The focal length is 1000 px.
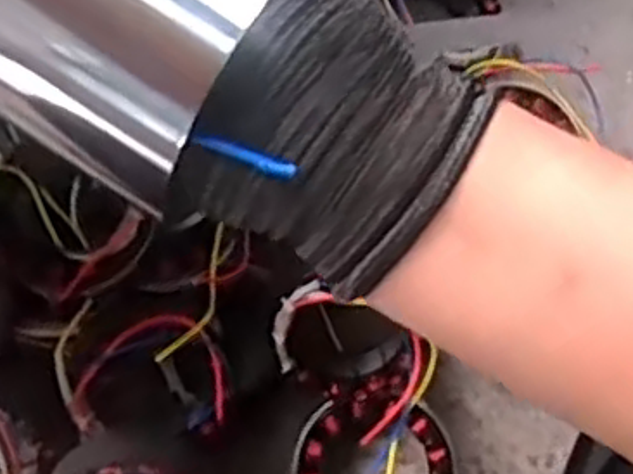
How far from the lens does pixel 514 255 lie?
0.892 feet

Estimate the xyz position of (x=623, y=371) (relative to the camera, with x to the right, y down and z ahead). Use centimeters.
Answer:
(8.4, 3.6, 27.2)

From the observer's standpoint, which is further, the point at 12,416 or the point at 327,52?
the point at 12,416

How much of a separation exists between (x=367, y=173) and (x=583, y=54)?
1.896 feet

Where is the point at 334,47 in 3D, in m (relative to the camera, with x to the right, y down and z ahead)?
(0.005, -0.050, 0.260)

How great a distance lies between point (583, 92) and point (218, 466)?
38.0 cm

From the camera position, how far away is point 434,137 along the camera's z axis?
0.889 feet

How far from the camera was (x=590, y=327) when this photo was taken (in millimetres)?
271

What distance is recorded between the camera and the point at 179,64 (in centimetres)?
28.2

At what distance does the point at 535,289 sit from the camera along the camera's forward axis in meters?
0.272

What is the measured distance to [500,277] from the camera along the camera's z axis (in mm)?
274

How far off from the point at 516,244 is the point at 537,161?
0.93 inches

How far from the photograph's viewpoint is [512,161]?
272mm

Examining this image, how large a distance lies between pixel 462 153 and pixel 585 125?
459 mm

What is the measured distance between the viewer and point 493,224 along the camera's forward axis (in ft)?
0.892

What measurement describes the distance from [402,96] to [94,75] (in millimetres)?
88

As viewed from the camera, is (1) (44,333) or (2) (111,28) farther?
(1) (44,333)

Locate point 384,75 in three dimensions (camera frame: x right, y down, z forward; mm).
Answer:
(18, -44, 268)

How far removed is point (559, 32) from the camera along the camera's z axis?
80.4cm

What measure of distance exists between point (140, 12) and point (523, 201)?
0.120 metres
